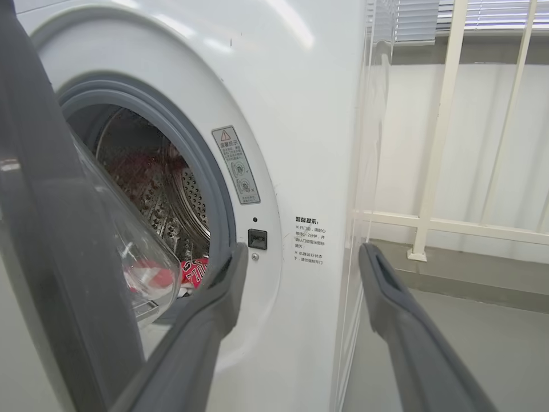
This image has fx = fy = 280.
What's the range from the camera to the spot at pixel column 237, row 98? Tell me briefly.
Looks like 249 mm.
Depth to the washing machine at pixel column 300, row 115, please. Tell me briefly.
Roughly 233 mm from the viewpoint.
checking depth order, the spot at pixel column 44, row 51 or the spot at pixel column 409, row 76 nearer the camera? Tell me briefly.
Looks like the spot at pixel column 44, row 51.
Need to know the nearer one: the spot at pixel column 514, row 318 or the spot at pixel column 478, row 274. Answer in a sentence.
That's the spot at pixel column 514, row 318.
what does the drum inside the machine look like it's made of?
shiny metal, probably stainless steel
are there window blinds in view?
yep, at the top right
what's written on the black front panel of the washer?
the front panel is white, not black
